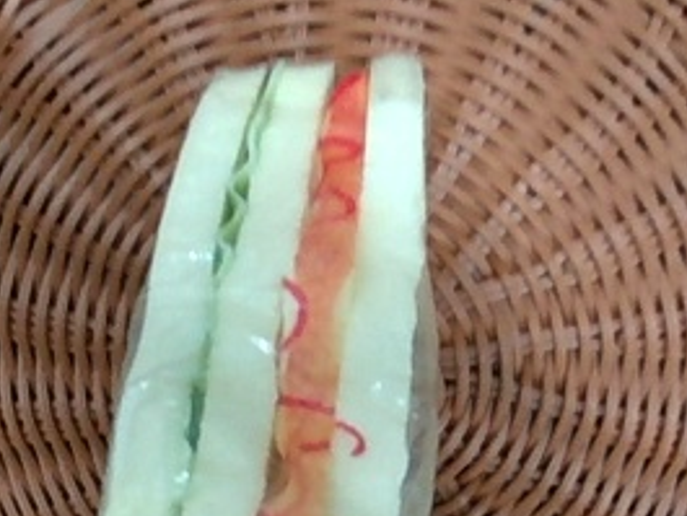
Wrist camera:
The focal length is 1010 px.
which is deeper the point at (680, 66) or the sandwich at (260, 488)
point at (680, 66)
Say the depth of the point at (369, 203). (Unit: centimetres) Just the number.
19.2
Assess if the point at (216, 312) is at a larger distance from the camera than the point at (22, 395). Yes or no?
No
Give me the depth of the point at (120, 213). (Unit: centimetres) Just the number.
23.7
